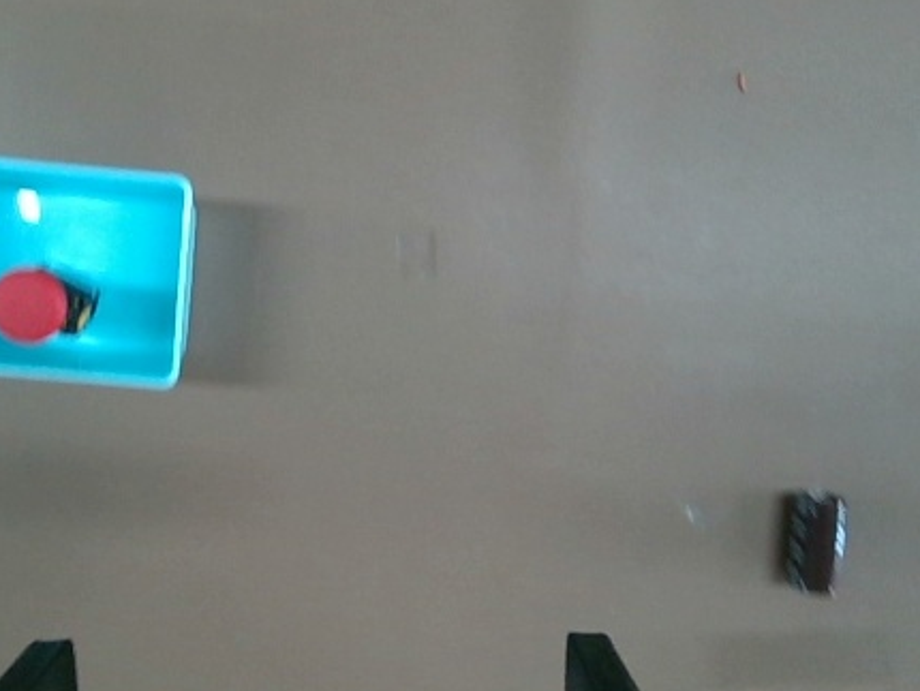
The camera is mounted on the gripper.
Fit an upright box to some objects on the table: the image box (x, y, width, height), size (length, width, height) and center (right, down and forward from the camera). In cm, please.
- small dark brown box: [785, 490, 62, 105]; [6.2, 2.6, 2.5]; [22.8, 12.5, 55.9] cm

